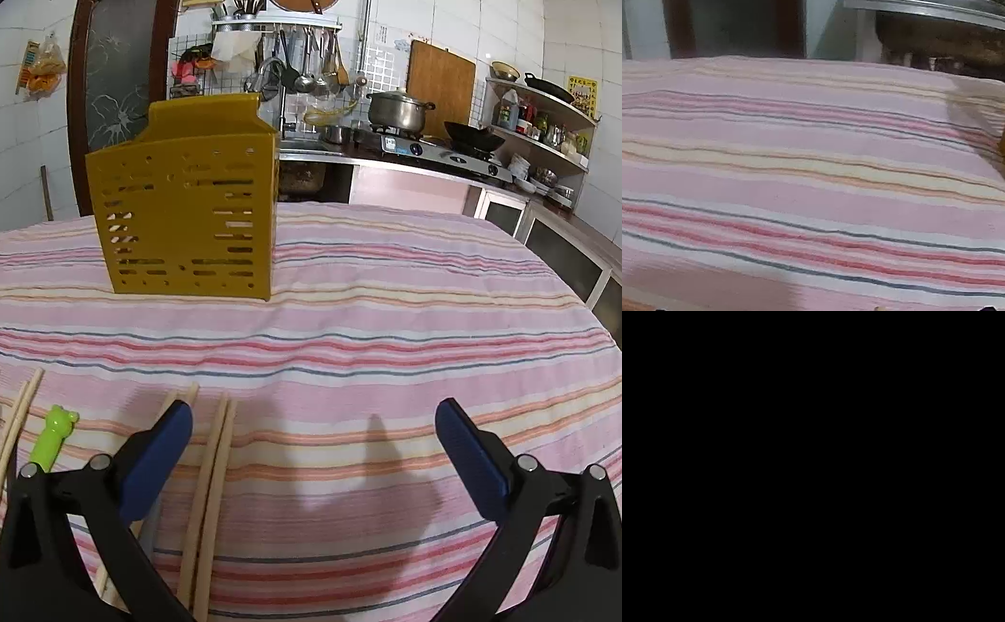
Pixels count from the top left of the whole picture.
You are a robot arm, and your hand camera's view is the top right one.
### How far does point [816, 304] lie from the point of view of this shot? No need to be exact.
roughly 16 centimetres

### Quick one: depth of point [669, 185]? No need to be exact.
roughly 23 centimetres

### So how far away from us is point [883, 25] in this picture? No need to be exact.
roughly 101 centimetres

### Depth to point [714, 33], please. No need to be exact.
roughly 155 centimetres

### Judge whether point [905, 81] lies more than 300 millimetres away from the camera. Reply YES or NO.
YES

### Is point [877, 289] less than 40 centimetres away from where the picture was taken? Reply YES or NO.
YES

